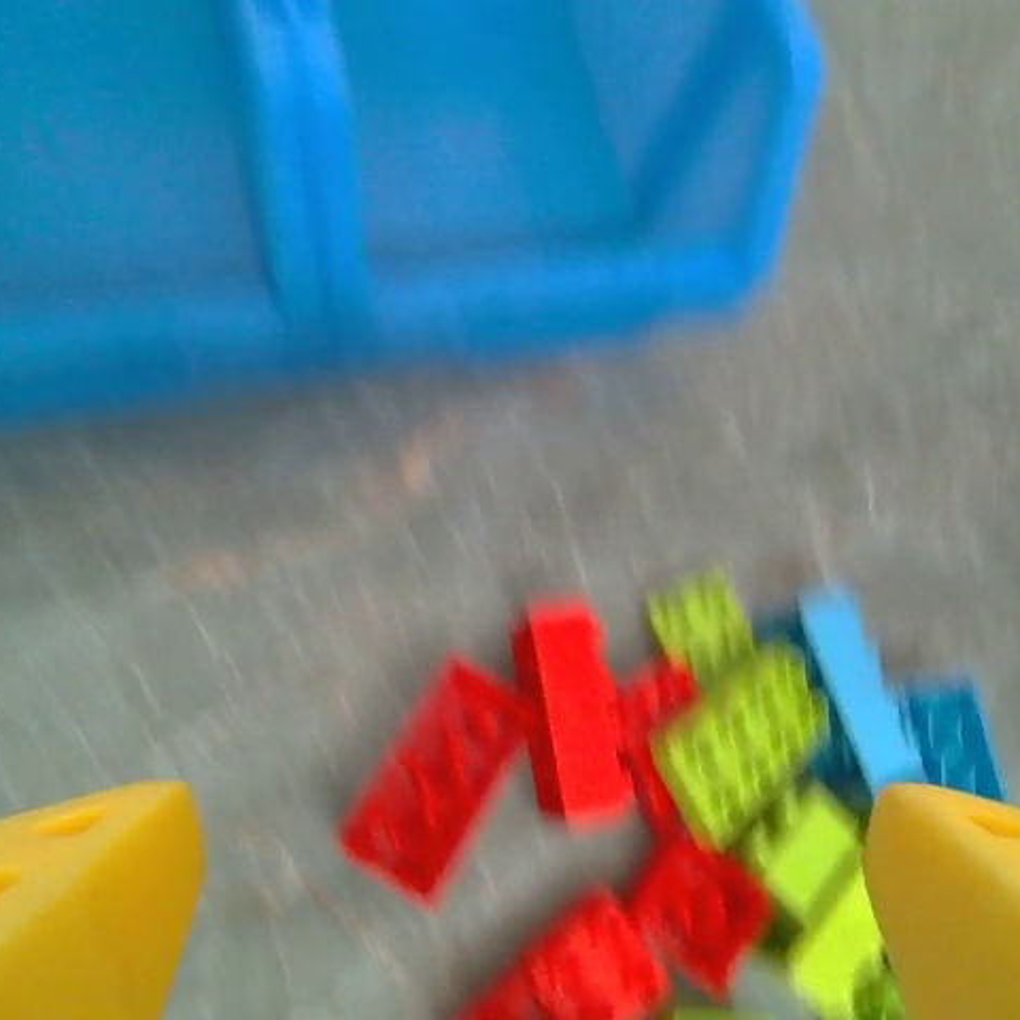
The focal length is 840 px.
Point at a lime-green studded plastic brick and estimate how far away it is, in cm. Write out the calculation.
Location: (751, 734)
Endpoints: (702, 700), (784, 782)
Apparent size = sqrt((784 - 702)^2 + (782 - 700)^2) = 116 px
Actual size ≈ 3.8 cm
Distance = focal length * actual size / apparent size = 840 * 3.8 / 116 = 27.5 cm
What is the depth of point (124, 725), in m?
0.252
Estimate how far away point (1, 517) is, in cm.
26.3
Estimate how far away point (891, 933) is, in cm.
8.9
